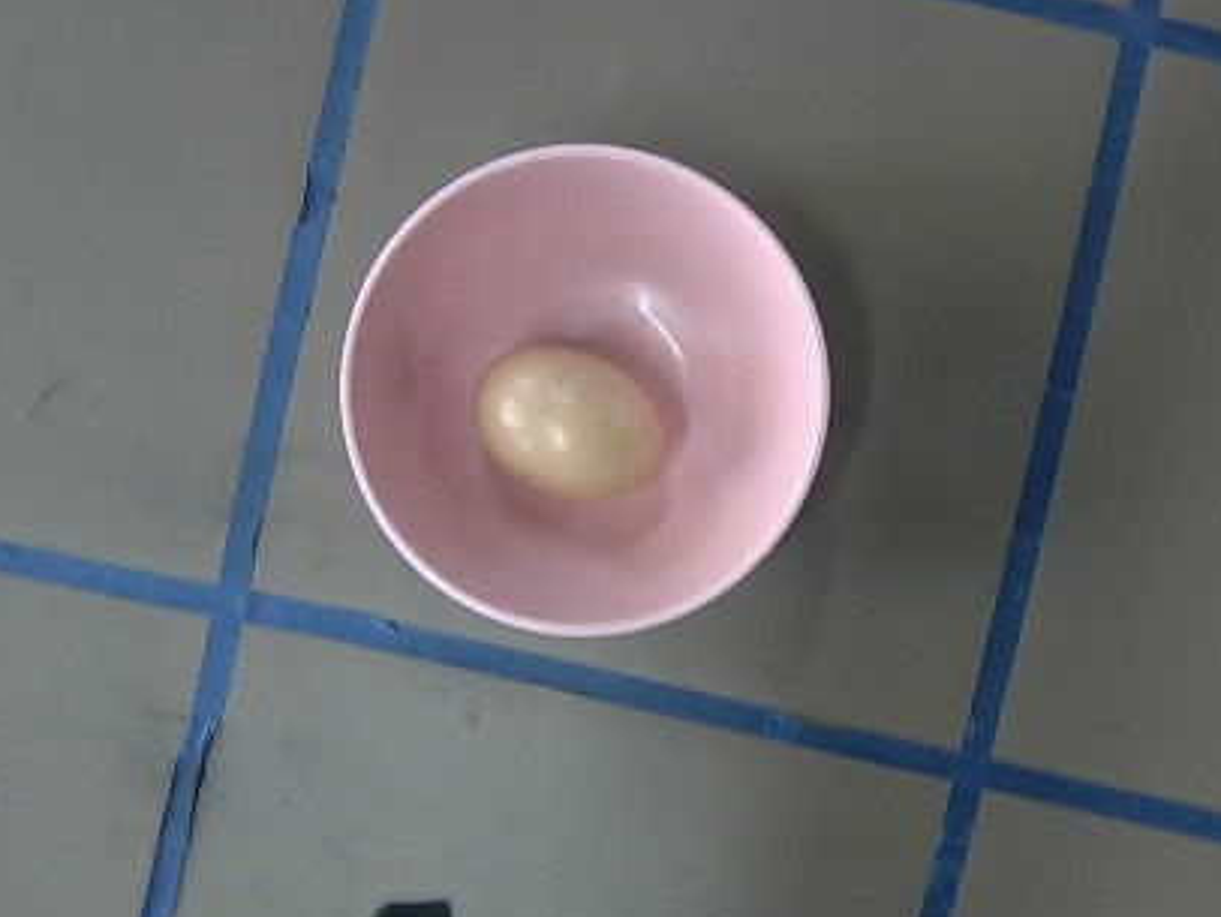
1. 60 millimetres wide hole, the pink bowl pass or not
no
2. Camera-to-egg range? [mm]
410 millimetres
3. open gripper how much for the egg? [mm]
54 millimetres
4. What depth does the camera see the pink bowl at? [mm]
421 millimetres
